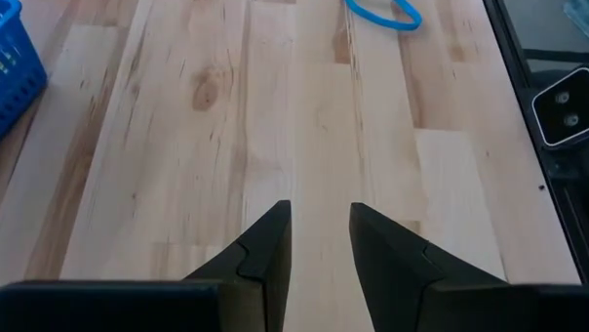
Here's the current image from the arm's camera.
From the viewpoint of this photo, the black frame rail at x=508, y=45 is 28 cm away.
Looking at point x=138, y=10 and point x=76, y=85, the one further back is point x=138, y=10.
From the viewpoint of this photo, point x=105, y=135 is 21 cm away.
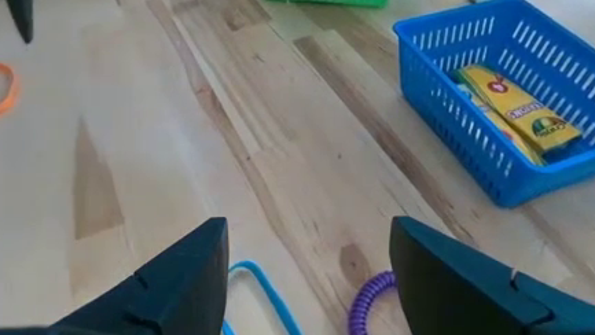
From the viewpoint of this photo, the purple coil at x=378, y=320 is 24 cm away.
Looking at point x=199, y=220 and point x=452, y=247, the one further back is point x=199, y=220.
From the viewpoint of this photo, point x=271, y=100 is 36 cm away.
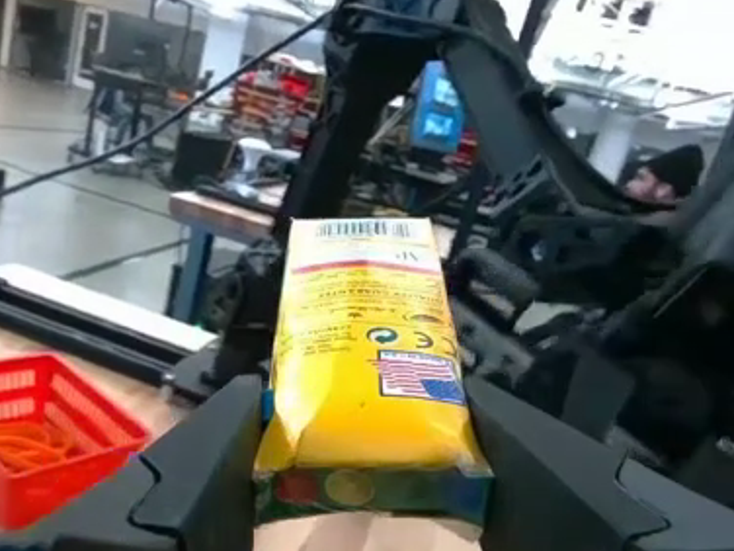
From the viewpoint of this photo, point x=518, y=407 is 10 cm away.
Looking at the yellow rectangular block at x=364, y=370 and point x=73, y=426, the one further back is point x=73, y=426.
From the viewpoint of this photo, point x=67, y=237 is 353 cm away.
